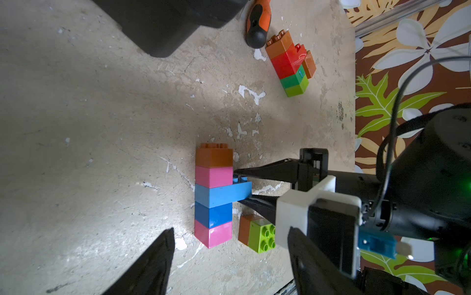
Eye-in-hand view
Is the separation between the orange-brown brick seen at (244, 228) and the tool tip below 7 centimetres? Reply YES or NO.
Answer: NO
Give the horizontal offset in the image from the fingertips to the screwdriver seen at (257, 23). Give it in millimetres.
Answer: right: 33 millimetres
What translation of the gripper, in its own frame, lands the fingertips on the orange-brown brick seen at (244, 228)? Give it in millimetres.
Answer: right: 16 millimetres; down: 114 millimetres; forward: 95 millimetres
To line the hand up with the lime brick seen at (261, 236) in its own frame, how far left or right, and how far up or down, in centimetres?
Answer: right: 3.5 centimetres; down: 10.6 centimetres
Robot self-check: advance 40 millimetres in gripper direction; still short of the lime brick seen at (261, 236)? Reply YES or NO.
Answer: YES
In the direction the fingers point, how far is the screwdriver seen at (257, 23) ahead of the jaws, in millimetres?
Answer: around 212 millimetres
